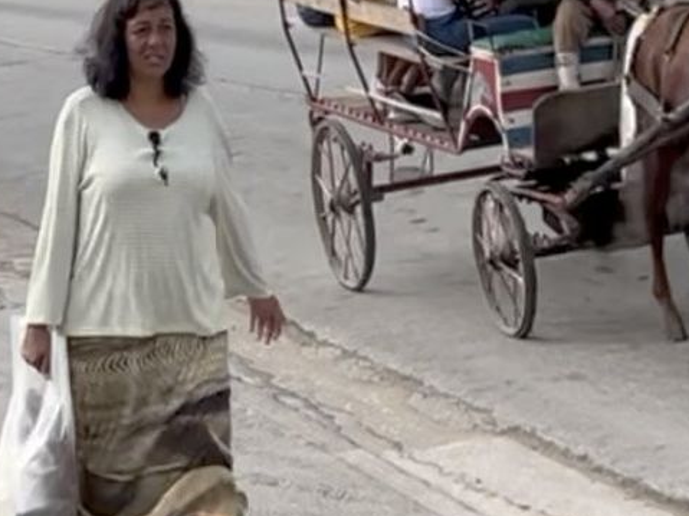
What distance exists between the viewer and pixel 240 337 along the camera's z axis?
10700mm

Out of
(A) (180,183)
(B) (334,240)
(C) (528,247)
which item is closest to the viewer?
(A) (180,183)

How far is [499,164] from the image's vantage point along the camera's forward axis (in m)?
11.1

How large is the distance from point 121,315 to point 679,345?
449 cm

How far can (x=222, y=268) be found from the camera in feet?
19.4

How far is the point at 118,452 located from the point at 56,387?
230 millimetres

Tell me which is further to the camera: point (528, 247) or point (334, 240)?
point (334, 240)

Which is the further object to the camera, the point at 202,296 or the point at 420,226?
the point at 420,226

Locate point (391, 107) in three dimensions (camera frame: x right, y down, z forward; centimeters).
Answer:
(24, -78, 1156)

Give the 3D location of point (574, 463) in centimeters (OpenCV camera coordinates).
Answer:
(82, 74, 804)

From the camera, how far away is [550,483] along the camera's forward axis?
7812 mm

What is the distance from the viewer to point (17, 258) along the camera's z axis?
13204 mm

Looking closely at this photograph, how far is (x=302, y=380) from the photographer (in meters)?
9.69

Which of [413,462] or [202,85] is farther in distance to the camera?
[413,462]

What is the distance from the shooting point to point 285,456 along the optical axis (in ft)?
26.8

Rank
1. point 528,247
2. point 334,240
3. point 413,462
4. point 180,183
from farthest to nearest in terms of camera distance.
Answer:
point 334,240
point 528,247
point 413,462
point 180,183

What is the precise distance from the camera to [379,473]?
7981mm

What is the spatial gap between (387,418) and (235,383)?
928mm

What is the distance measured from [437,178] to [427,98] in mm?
417

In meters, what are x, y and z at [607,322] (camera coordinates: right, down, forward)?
(1.20, 0.30, 10.26)

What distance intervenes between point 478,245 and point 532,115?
0.69 metres

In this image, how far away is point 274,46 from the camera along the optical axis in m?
25.1

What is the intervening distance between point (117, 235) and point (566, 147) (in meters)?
4.59
